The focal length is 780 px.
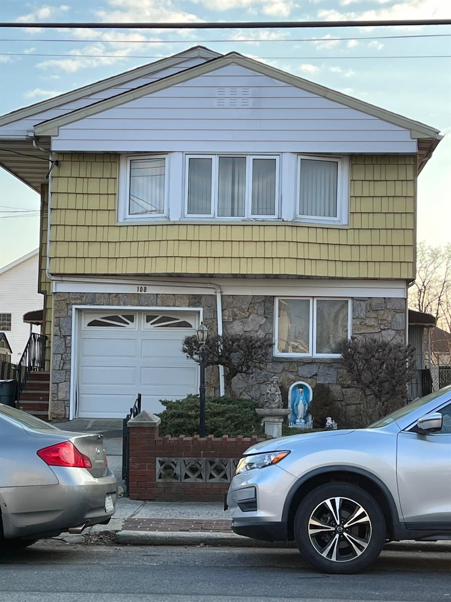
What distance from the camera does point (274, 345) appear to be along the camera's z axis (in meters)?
14.6

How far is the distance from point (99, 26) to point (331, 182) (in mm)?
5931

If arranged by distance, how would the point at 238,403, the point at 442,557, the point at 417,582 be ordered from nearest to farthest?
the point at 417,582 → the point at 442,557 → the point at 238,403

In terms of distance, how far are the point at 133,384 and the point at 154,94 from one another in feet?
18.1

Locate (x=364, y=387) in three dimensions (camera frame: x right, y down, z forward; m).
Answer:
(2.43, 1.51, 13.64)

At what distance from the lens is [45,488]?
20.8ft

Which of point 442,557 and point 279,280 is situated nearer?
point 442,557

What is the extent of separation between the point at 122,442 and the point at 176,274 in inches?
132

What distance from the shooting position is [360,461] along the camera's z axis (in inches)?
242

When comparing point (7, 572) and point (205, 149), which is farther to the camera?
point (205, 149)

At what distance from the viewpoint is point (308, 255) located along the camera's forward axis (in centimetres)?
1433

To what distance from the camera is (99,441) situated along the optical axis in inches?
281

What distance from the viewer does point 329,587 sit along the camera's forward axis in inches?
231

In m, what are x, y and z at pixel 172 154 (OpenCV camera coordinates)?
(-1.00, -2.77, 14.66)

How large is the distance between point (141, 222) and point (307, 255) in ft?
10.4

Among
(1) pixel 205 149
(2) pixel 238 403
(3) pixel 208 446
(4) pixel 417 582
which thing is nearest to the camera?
(4) pixel 417 582

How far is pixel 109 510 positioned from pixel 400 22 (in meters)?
7.32

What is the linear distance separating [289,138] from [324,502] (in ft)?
31.2

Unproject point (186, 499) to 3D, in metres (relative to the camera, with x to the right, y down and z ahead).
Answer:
(-0.47, 2.42, 9.51)

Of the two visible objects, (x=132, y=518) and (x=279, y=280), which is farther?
(x=279, y=280)

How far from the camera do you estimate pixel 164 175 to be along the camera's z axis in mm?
14773

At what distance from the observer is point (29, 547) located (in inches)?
293

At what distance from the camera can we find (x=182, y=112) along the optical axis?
14.6 m
